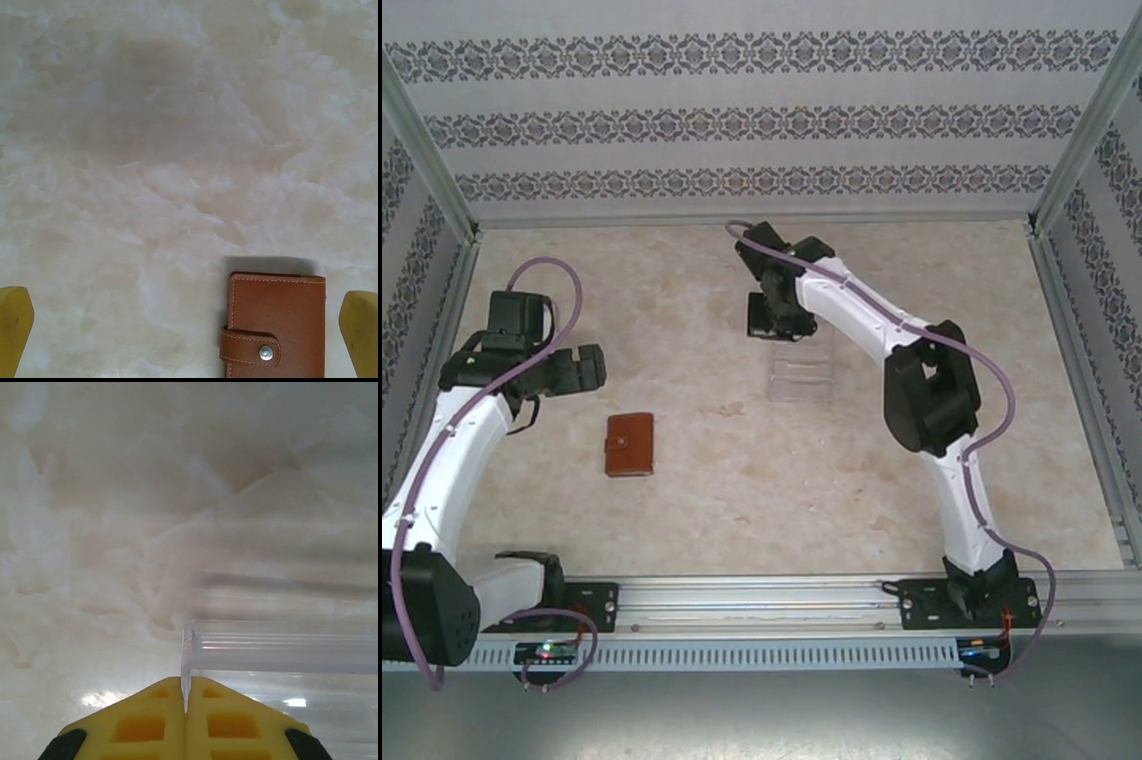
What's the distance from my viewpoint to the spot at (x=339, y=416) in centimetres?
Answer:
13.6
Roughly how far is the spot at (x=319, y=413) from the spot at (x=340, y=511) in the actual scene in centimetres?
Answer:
4.4
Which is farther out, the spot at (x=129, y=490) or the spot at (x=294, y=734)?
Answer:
spot at (x=129, y=490)
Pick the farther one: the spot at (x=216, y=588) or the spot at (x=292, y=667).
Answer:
spot at (x=216, y=588)
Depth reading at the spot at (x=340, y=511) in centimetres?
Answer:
14.4
